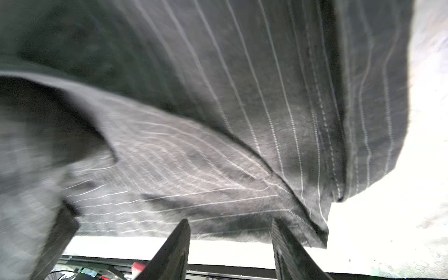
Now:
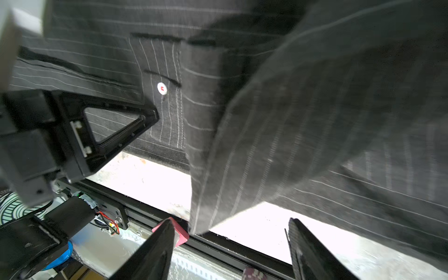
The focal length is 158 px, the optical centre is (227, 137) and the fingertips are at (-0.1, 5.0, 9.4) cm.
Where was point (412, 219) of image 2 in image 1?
[210, 209]
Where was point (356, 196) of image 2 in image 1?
[162, 211]
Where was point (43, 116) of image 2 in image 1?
out of view
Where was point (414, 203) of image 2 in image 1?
[205, 196]
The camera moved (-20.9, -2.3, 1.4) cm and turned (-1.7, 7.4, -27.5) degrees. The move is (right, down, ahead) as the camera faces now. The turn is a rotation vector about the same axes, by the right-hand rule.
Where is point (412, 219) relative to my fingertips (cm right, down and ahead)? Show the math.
Same point in image 1: (210, 209)
Lens distortion: small
Corrected for the turn = (210, 209) rotated by (1.7, -7.4, 27.5) degrees = (159, 185)
Parallax in x = 159 - 412 = -253 px
Pixels from centre = 159 - 227 = -68 px
Depth = (focal length * move right - pixels from centre * move ahead) / parallax = (158 * (-20.9) - (-68) * 1.4) / (-253) = (-3302.2 - (-95.2)) / (-253) = -3207 / (-253) = 12.7 cm
Right of the camera ~ 15.0 cm
Down from the camera ~ 6.2 cm
Offset = (right, down, depth) - fingertips = (15.0, 6.2, 12.7) - (-0.1, 5.0, 9.4) = (15.1, 1.2, 3.3) cm
If I closed now, would that point be between the fingertips? no
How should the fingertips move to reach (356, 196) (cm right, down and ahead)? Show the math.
Same point in image 1: (162, 211)
Lens distortion: small
Corrected for the turn = (162, 211) rotated by (1.7, -7.4, 27.5) degrees = (110, 165)
Parallax in x = 110 - 356 = -246 px
Pixels from centre = 110 - 227 = -117 px
Depth = (focal length * move right - pixels from centre * move ahead) / parallax = (158 * (-20.9) - (-117) * 1.4) / (-246) = (-3302.2 - (-163.8)) / (-246) = -3138.4 / (-246) = 12.8 cm
Right of the camera ~ 10.4 cm
Down from the camera ~ 4.5 cm
Offset = (right, down, depth) - fingertips = (10.4, 4.5, 12.8) - (-0.1, 5.0, 9.4) = (10.5, -0.5, 3.4) cm
If I closed now, would that point be between the fingertips? no
